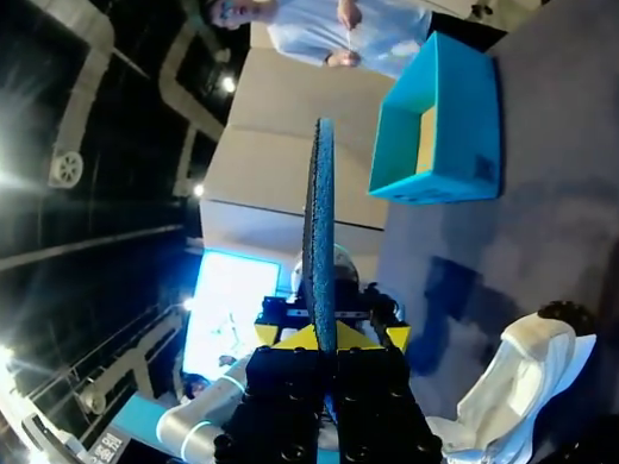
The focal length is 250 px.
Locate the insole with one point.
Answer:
(320, 212)

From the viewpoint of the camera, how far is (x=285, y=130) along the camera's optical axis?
197.2cm

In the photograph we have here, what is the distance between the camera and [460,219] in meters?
0.440

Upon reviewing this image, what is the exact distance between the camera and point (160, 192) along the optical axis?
12.967ft

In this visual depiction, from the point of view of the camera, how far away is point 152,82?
114.66 inches

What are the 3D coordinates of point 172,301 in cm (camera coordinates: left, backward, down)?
(296.9, -465.5, 147.7)

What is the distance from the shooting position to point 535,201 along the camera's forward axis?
24.2cm

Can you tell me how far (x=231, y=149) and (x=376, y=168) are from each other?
62.65 inches

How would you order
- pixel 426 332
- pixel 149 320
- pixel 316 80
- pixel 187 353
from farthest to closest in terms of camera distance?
pixel 149 320 → pixel 316 80 → pixel 187 353 → pixel 426 332

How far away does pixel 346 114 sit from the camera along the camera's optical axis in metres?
1.935

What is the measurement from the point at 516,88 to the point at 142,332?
553.6cm

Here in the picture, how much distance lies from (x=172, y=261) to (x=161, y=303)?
3.049 feet

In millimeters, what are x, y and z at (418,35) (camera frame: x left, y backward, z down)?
(-444, -747, -846)

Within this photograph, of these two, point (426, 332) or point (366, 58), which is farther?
point (366, 58)

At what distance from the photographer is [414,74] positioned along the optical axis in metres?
0.463

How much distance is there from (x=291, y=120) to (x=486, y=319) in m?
2.020

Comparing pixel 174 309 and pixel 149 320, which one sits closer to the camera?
pixel 149 320

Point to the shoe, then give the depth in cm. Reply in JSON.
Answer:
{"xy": [514, 395], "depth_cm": 17.6}

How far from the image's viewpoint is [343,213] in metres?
1.860
